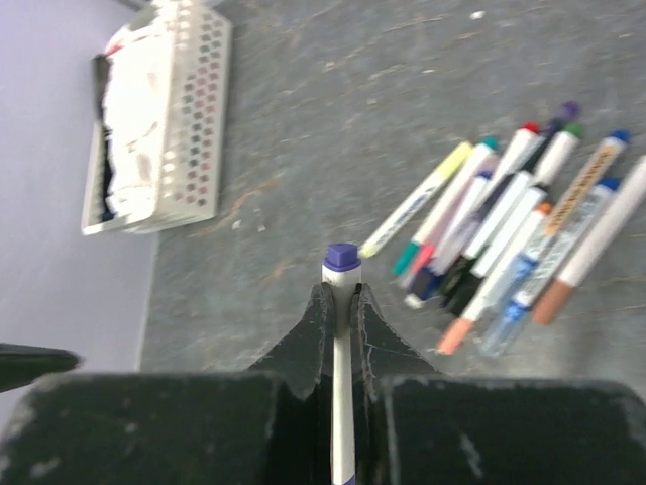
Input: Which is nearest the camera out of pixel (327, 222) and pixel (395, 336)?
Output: Pixel (395, 336)
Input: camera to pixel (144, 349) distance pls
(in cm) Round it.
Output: 61cm
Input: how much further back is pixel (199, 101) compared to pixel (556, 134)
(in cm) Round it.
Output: 26cm
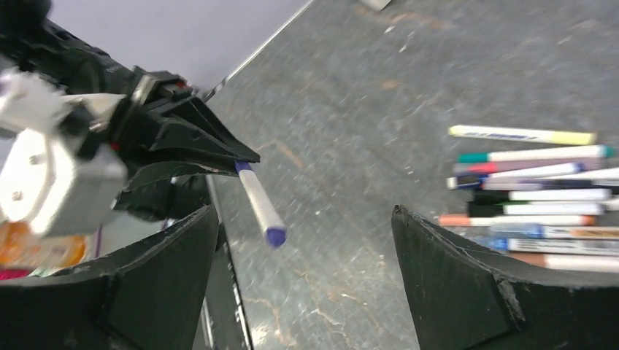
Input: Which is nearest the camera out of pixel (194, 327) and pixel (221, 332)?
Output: Pixel (194, 327)
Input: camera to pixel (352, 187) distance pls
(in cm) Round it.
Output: 41cm
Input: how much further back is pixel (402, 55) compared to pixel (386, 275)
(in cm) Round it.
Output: 8cm
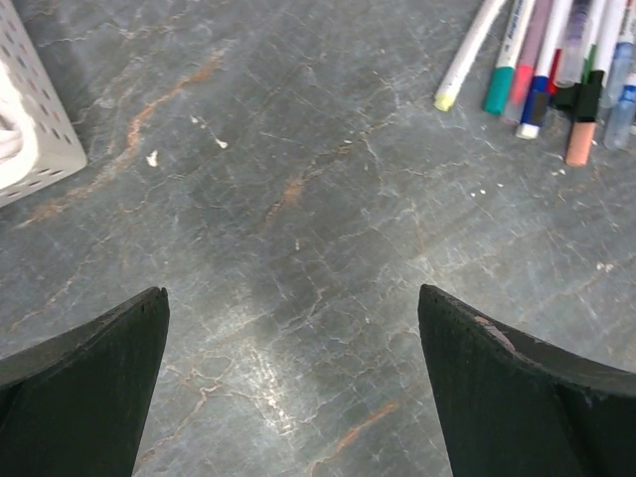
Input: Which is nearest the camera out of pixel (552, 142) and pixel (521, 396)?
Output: Pixel (521, 396)
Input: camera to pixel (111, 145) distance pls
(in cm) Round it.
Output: 28cm
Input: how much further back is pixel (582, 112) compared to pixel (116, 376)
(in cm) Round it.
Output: 20cm
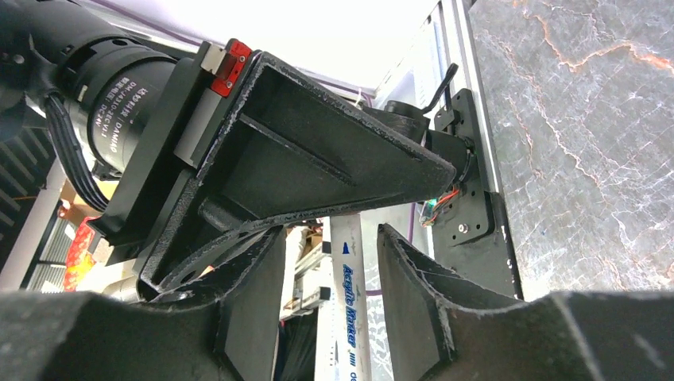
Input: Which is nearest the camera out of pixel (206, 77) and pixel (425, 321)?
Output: Pixel (425, 321)
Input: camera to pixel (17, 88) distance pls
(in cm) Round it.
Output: 14cm
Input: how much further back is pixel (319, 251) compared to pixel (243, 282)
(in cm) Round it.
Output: 77cm
